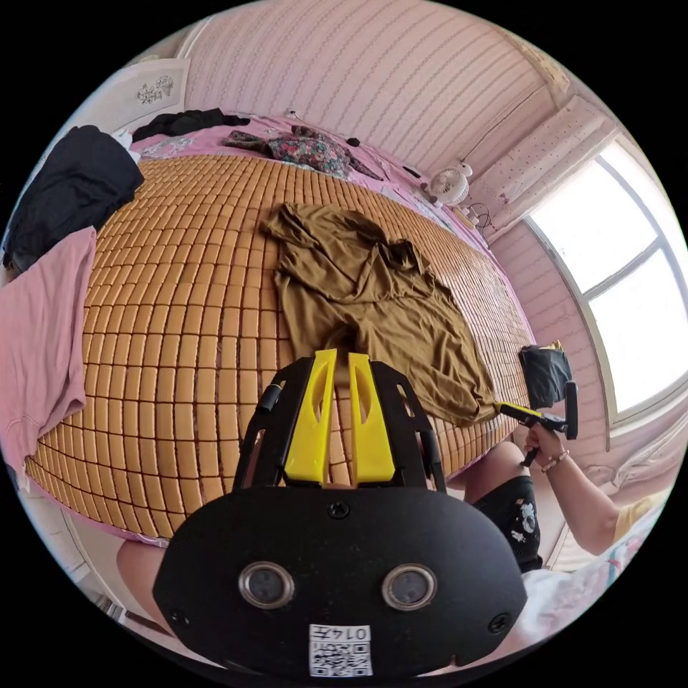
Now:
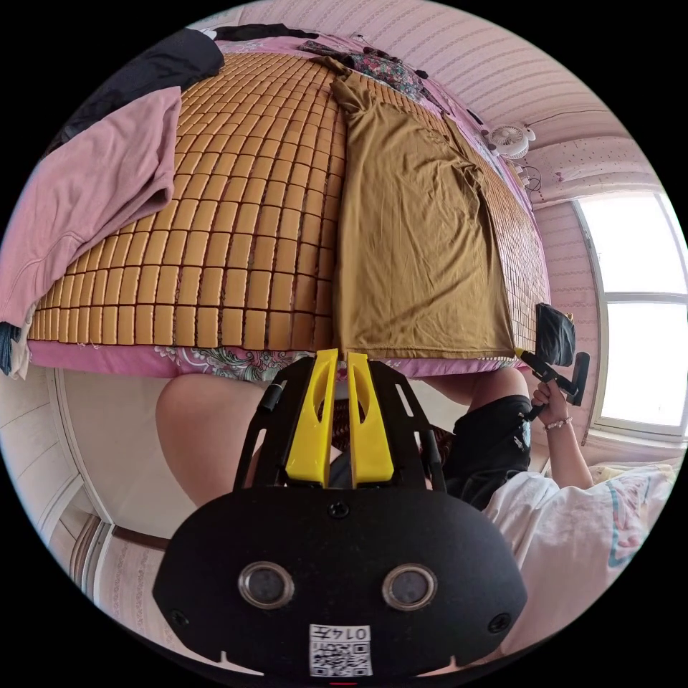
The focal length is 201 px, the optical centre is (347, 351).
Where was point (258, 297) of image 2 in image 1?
[175, 500]
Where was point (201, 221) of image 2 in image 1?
[115, 422]
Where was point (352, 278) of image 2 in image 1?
hidden
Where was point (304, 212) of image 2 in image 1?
[197, 400]
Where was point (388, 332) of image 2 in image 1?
hidden
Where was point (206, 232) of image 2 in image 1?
[121, 435]
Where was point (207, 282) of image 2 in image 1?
[134, 483]
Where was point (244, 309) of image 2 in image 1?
[168, 509]
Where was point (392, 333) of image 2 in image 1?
hidden
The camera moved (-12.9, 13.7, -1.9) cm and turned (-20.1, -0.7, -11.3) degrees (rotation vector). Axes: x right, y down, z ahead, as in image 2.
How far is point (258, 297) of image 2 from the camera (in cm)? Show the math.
Same point in image 1: (175, 500)
Lens distortion: too large to triangulate
Depth ≈ 21.2 cm
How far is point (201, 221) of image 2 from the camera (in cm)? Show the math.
Same point in image 1: (115, 422)
Lens distortion: too large to triangulate
Depth ≈ 17.6 cm
